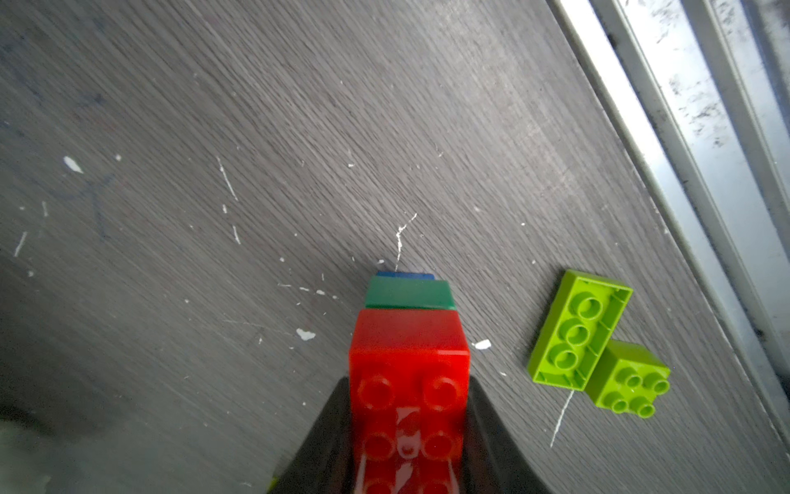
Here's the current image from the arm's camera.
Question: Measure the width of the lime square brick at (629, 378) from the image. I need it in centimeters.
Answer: 3.6 cm

